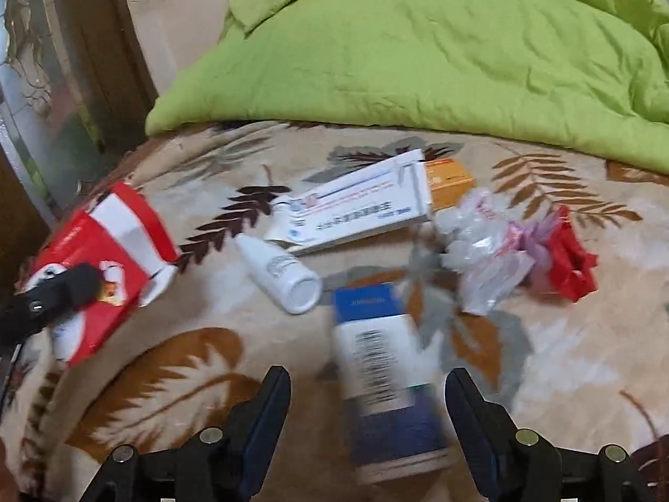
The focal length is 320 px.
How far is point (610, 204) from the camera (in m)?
0.234
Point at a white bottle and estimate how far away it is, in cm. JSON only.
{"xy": [283, 278], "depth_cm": 19.0}
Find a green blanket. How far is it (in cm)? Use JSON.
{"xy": [515, 33], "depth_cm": 31.5}
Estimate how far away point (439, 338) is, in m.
0.180
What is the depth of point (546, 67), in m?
0.310
